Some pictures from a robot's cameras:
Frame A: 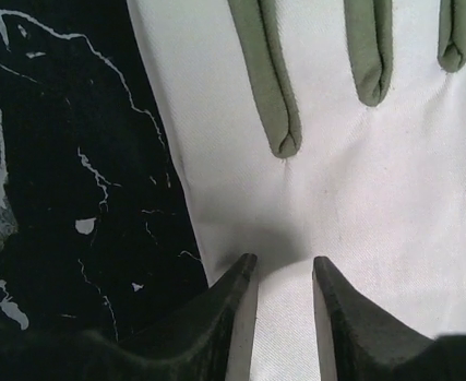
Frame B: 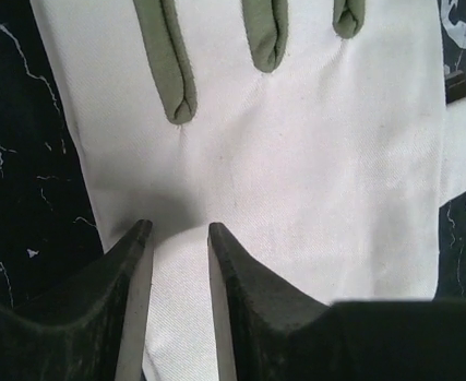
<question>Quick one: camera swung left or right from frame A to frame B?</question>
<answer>right</answer>
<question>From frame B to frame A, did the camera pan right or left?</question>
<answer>left</answer>
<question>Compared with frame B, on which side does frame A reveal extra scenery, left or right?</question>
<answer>left</answer>
